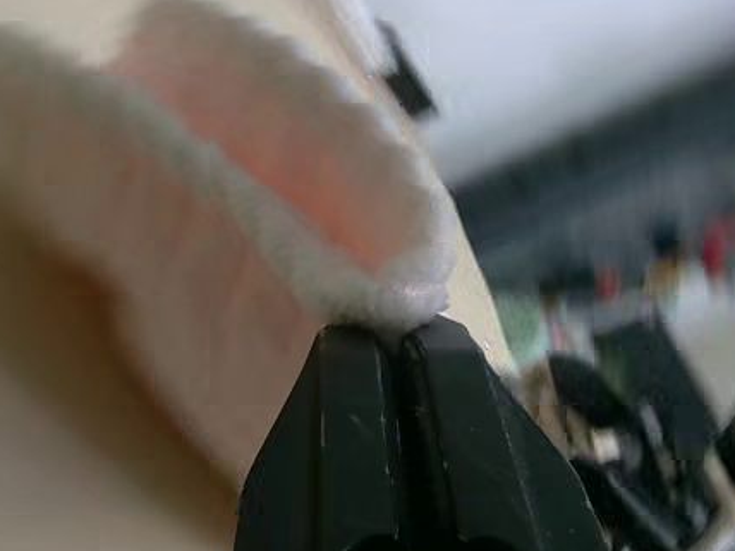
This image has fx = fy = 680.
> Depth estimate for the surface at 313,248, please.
Approximately 9.3 cm.
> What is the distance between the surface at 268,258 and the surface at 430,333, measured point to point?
Approximately 2.8 cm.
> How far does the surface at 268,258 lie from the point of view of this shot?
Approximately 9.7 cm.
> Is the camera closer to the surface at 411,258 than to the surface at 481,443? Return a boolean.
False
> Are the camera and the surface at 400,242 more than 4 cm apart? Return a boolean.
True
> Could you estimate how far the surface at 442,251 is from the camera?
Approximately 9.5 cm.
